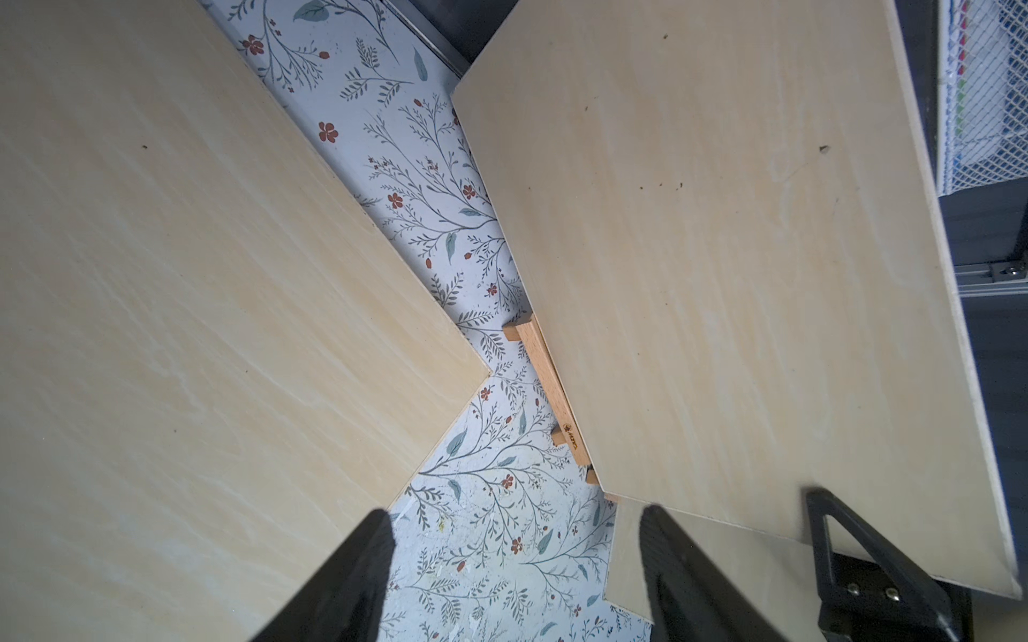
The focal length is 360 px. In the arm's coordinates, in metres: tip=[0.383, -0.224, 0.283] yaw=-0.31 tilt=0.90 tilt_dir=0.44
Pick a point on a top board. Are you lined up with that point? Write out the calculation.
Top board: pixel (697, 143)
Spot straight below the gripper: (306, 420)
Error right in the picture ~ 0.156 m
Error up in the picture ~ 0.161 m
Picture right, in the arm's axes = (cos(yaw), sin(yaw)) = (cos(-0.31), sin(-0.31)) = (0.952, -0.305)
Picture up, in the arm's axes = (-sin(yaw), cos(yaw)) = (0.305, 0.952)
Move = error right * picture right + error up * picture up = 0.156 * (0.952, -0.305) + 0.161 * (0.305, 0.952) = (0.198, 0.106) m
Target = tip + move = (0.383, -0.224) + (0.198, 0.106) = (0.581, -0.118) m
Distance to move = sqrt(0.198**2 + 0.106**2) = 0.225 m
Lined up (within 0.02 m)? 0.225 >= 0.02, so no
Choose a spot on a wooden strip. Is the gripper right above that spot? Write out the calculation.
Wooden strip: pixel (526, 333)
Spot straight below the gripper: (306, 420)
Error right in the picture ~ 0.202 m
Error up in the picture ~ 0.065 m
Picture right, in the arm's axes = (cos(yaw), sin(yaw)) = (cos(-0.31), sin(-0.31)) = (0.952, -0.305)
Picture up, in the arm's axes = (-sin(yaw), cos(yaw)) = (0.305, 0.952)
Move = error right * picture right + error up * picture up = 0.202 * (0.952, -0.305) + 0.065 * (0.305, 0.952) = (0.212, 0.000) m
Target = tip + move = (0.383, -0.224) + (0.212, 0.000) = (0.595, -0.224) m
Distance to move = sqrt(0.212**2 + 0.000**2) = 0.212 m
Lined up (within 0.02 m)? 0.212 >= 0.02, so no
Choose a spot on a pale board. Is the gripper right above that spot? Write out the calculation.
Pale board: pixel (241, 373)
Spot straight below the gripper: (306, 420)
Error right in the picture ~ -0.038 m
Error up in the picture ~ 0.032 m
Picture right, in the arm's axes = (cos(yaw), sin(yaw)) = (cos(-0.31), sin(-0.31)) = (0.952, -0.305)
Picture up, in the arm's axes = (-sin(yaw), cos(yaw)) = (0.305, 0.952)
Move = error right * picture right + error up * picture up = -0.038 * (0.952, -0.305) + 0.032 * (0.305, 0.952) = (-0.026, 0.042) m
Target = tip + move = (0.383, -0.224) + (-0.026, 0.042) = (0.357, -0.182) m
Distance to move = sqrt((-0.026)**2 + 0.042**2) = 0.049 m
Lined up (within 0.02 m)? 0.049 >= 0.02, so no
